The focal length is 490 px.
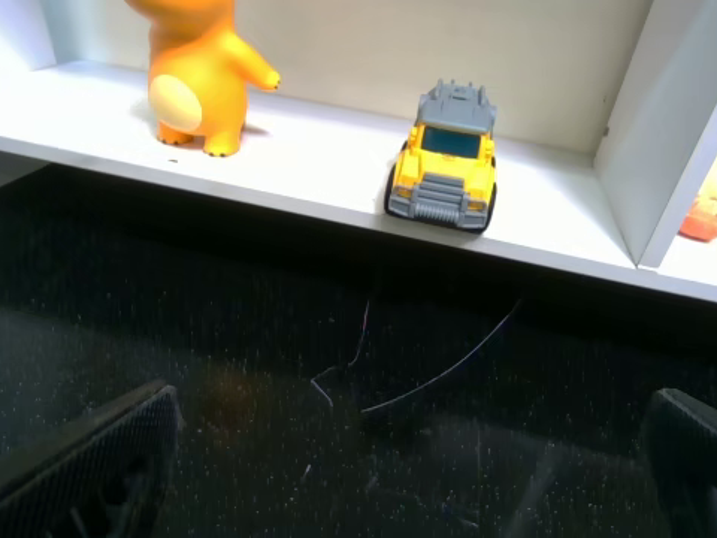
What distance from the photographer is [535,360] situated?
34.0 cm

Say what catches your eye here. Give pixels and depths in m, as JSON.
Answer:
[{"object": "yellow toy truck", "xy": [444, 169], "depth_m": 0.262}]

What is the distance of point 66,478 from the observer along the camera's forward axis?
0.071 metres

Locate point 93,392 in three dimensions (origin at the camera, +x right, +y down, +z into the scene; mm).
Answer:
(-153, 72, 287)

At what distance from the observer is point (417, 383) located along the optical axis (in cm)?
31.3

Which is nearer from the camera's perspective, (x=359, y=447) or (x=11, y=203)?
(x=359, y=447)

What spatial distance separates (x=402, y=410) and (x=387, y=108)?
0.291 meters

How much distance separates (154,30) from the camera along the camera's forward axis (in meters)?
0.307

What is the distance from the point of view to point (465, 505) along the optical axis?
24.6cm

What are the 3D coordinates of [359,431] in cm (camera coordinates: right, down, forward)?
(0.1, 9.4, 28.0)

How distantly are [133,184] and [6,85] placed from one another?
126mm

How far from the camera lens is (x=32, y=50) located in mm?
466

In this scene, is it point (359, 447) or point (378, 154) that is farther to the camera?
point (378, 154)

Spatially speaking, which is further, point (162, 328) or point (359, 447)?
point (162, 328)

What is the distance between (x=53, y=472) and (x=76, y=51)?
1.850 feet

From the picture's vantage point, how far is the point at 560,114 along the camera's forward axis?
16.58 inches

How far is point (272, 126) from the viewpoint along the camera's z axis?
413 millimetres
